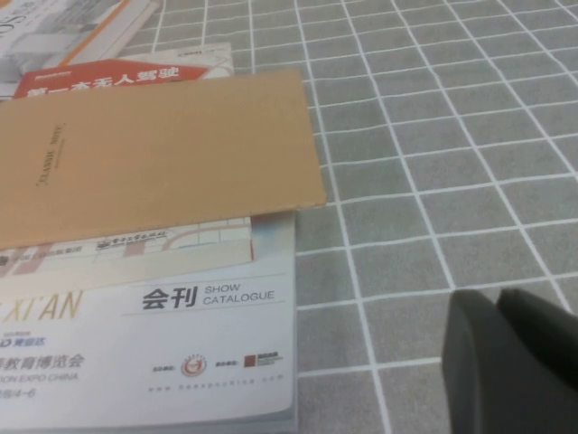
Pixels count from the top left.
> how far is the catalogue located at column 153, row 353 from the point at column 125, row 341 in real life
Around 1.6 cm
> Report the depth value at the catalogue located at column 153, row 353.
Around 24.0 cm
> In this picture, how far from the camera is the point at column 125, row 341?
Around 24.7 cm
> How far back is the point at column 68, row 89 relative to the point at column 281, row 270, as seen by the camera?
Around 15.1 cm
